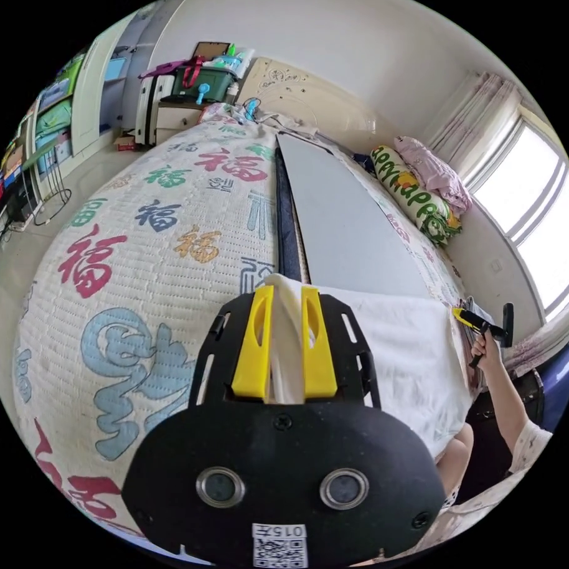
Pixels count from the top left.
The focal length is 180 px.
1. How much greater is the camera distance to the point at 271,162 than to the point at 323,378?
485 mm
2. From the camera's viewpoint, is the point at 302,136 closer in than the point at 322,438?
No
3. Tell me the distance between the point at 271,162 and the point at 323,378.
687 mm
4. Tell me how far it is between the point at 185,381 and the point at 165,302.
101 mm
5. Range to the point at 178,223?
260 mm
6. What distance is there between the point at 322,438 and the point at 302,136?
1699 mm
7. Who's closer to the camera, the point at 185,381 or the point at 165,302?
The point at 185,381
